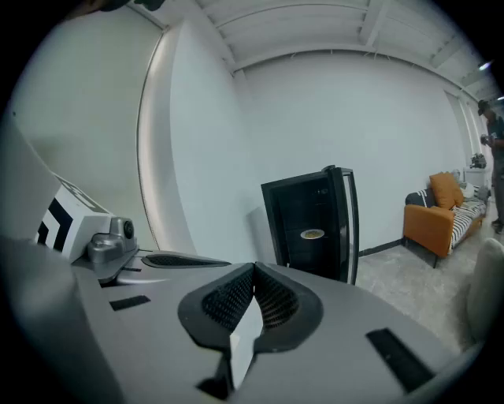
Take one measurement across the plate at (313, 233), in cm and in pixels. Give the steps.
Physical size ~ 15.8 cm
Edge pixels: (300, 234), (324, 234)
Apparent size = 324 - 300 = 24 px
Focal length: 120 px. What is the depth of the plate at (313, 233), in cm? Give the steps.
Distance from the camera = focal length * physical size / apparent size = 120 * 15.8 / 24 = 79.0 cm
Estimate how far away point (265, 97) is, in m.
1.20
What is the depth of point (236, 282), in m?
0.08
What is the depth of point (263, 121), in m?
1.25
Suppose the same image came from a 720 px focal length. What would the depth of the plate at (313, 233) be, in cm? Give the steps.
Distance from the camera = focal length * physical size / apparent size = 720 * 15.8 / 24 = 474.0 cm
